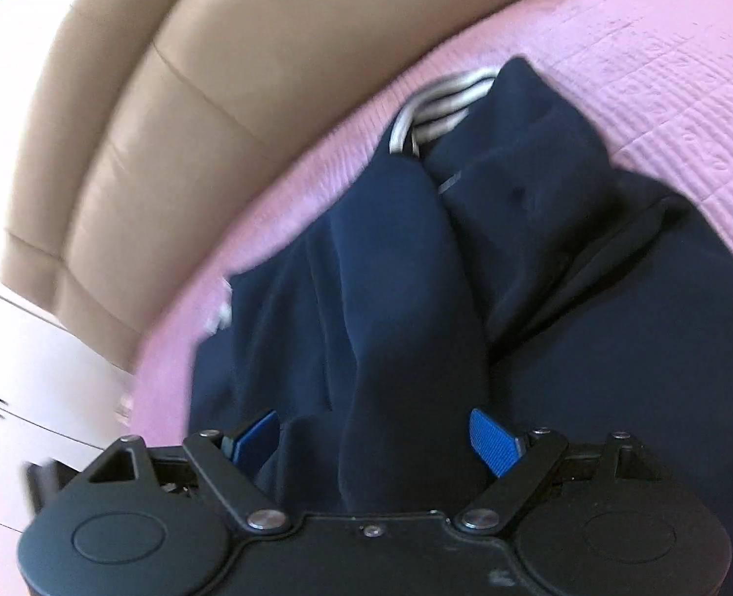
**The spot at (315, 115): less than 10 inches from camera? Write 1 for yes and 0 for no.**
0

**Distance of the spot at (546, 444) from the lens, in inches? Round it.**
3 inches.

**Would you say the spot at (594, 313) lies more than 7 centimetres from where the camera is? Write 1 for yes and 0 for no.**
1

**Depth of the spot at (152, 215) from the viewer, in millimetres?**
565 millimetres.

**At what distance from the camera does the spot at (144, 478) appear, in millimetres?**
61 millimetres.

